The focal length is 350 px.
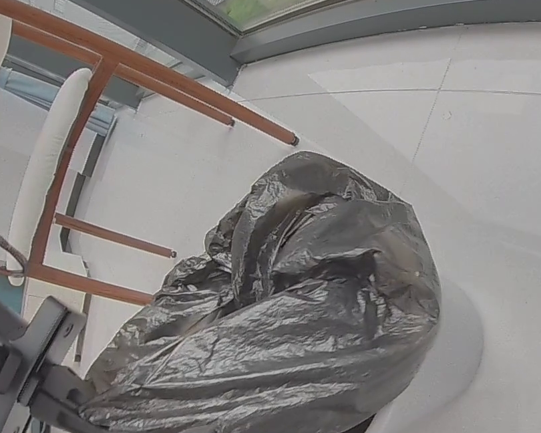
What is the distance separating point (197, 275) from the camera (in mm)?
296

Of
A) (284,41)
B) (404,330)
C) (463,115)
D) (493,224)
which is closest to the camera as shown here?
(404,330)

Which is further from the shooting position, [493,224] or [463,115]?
[463,115]

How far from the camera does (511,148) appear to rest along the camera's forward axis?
368 mm

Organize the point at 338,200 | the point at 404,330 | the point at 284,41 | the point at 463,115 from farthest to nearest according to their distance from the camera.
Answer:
1. the point at 284,41
2. the point at 463,115
3. the point at 338,200
4. the point at 404,330

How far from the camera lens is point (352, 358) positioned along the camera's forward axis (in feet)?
0.589

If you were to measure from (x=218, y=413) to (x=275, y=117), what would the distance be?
2.431 ft

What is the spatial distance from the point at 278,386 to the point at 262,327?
3.6cm

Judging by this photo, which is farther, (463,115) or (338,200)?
(463,115)

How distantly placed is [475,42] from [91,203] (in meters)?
2.689

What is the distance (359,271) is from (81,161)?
10.480 feet

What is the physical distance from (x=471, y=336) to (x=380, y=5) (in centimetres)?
61.1

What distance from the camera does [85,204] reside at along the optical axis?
2.808m

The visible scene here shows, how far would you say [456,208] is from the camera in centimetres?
40.9

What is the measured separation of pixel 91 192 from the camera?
2.725 meters

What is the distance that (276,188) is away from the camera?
23.8cm

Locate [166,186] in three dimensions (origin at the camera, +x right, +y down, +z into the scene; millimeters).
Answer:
(-372, -107, 1284)

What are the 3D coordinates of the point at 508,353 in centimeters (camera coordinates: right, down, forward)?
(25.7, 15.2, 30.2)

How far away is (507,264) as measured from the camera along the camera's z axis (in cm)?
33.3

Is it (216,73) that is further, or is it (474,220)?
(216,73)

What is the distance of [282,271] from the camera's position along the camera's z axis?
211 millimetres

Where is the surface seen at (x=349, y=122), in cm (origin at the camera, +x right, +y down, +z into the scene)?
(13.8, -17.5, 62.8)

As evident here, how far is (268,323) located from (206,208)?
2.595ft
